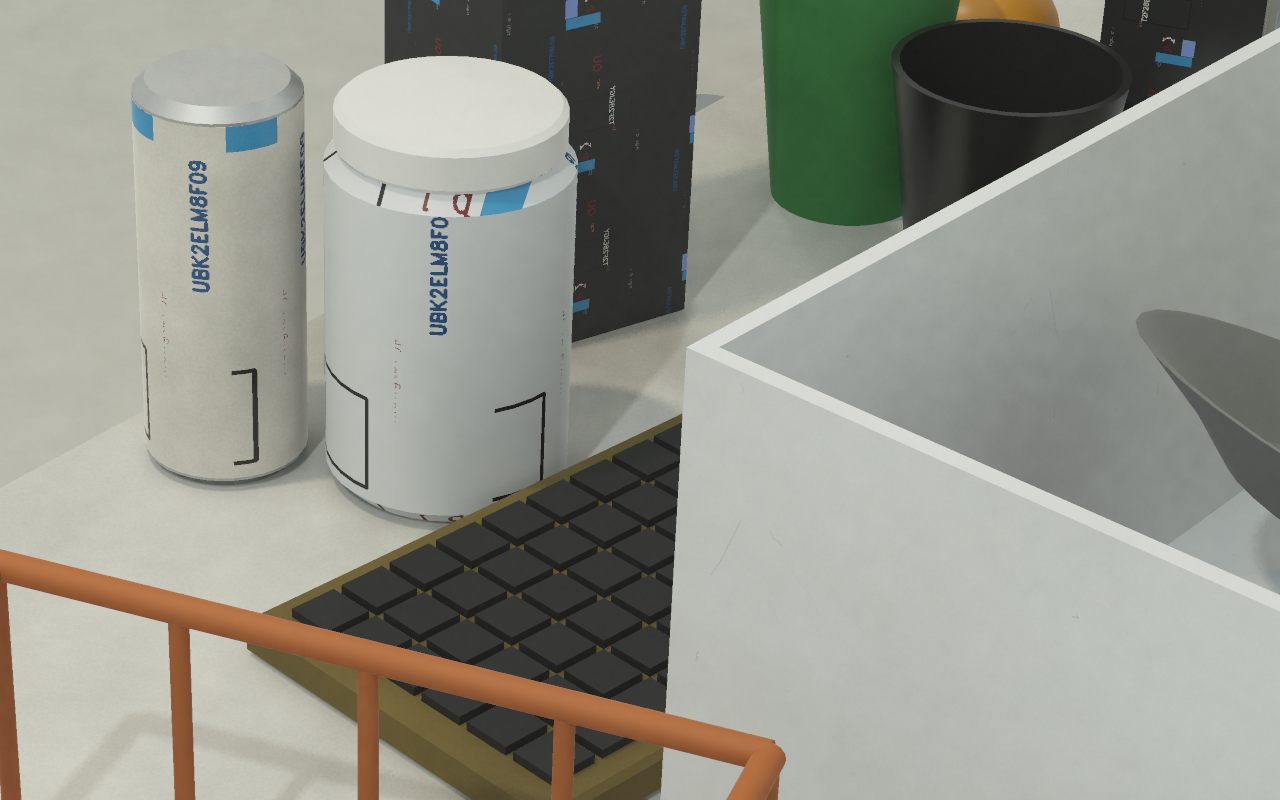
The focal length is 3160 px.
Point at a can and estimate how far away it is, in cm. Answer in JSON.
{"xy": [221, 262], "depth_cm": 97.4}
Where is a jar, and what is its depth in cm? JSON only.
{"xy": [447, 284], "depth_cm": 95.7}
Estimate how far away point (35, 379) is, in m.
2.288
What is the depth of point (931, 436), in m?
0.860
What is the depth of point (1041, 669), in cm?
72.2
